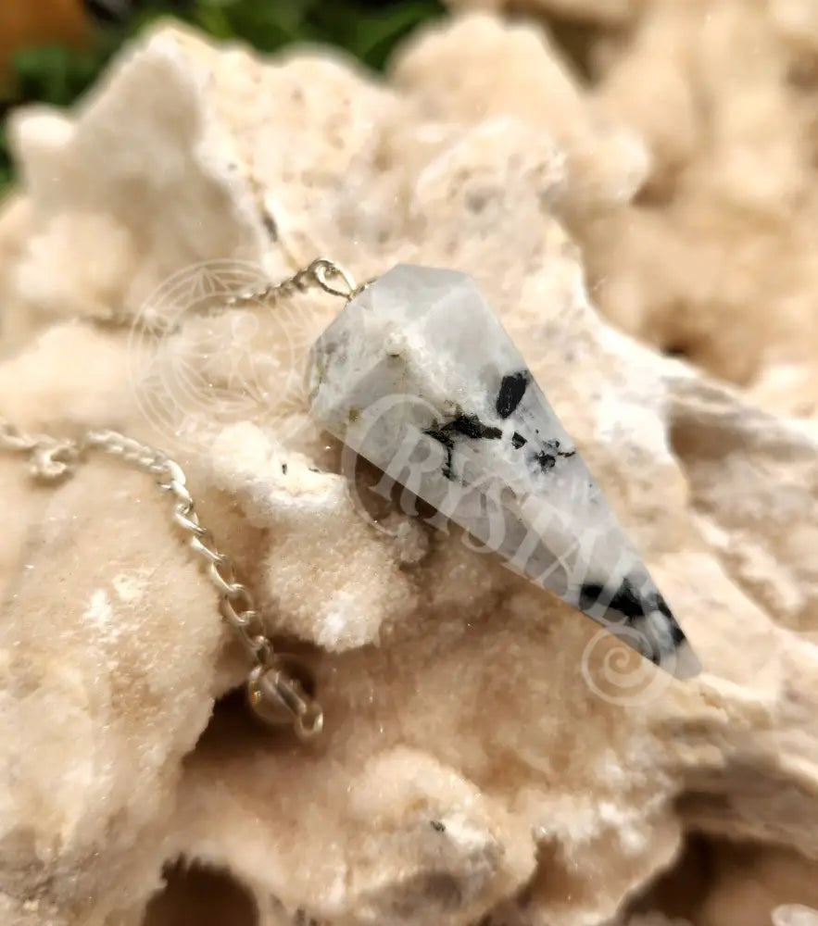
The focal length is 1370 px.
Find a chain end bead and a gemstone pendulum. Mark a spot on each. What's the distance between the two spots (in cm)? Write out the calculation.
Chain end bead: pixel (283, 699), depth ≈ 11.1 cm
Gemstone pendulum: pixel (482, 446), depth ≈ 10.8 cm
Gap in the image plane ≈ 2.6 cm
Depth gap = 11.1 − 10.8 = 0.3 cm
Distance = √(gap in the image plane² + depth gap²) = √(2.6² + 0.3²) = 2.6 cm
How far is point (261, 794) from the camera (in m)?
0.110
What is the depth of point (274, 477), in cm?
10.8
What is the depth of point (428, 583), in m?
0.113
